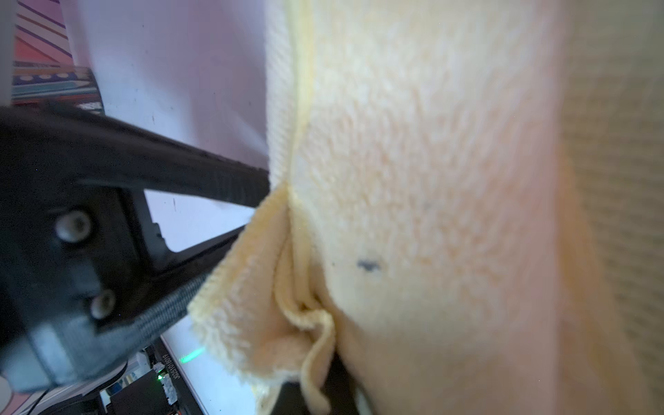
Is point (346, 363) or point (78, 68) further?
point (78, 68)

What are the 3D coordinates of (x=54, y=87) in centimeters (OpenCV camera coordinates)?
(-27.5, -11.3, 23.6)

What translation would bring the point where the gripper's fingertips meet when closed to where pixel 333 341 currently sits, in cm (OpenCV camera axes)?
(0.2, -1.3, -2.5)

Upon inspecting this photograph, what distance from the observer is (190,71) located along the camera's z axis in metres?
0.13

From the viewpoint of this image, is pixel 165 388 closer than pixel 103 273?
No

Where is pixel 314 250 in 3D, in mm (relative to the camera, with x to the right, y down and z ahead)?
(-3, 13, 72)

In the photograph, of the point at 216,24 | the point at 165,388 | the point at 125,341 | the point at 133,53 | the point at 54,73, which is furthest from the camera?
the point at 165,388

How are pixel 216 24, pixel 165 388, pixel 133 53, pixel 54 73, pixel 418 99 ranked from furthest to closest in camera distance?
pixel 165 388 → pixel 54 73 → pixel 133 53 → pixel 216 24 → pixel 418 99

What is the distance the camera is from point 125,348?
0.228 ft

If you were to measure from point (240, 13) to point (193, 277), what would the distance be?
0.10 m

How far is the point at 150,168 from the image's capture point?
6.8 cm

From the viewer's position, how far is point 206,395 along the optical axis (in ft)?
0.81

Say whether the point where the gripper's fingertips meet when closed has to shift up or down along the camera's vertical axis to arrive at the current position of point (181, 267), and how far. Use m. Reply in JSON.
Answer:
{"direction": "up", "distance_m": 0.030}

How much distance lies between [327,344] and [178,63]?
0.511 ft

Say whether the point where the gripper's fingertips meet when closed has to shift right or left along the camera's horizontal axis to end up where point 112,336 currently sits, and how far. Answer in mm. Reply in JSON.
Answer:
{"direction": "left", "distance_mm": 62}

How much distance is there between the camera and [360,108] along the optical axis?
5.0 centimetres

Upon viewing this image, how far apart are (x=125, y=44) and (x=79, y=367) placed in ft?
0.69

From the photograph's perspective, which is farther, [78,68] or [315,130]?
[78,68]

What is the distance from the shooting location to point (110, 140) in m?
0.06

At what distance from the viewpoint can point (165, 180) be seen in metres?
0.07

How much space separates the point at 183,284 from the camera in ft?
0.26

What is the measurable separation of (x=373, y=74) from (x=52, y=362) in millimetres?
108

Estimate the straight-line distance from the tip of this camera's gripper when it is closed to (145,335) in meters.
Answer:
0.06

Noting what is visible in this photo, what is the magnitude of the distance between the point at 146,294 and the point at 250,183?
4.7cm

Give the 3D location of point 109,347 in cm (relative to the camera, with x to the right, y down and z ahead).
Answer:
(-6.2, 3.8, 6.7)

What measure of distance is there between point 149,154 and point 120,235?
27mm

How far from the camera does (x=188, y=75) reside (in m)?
0.13
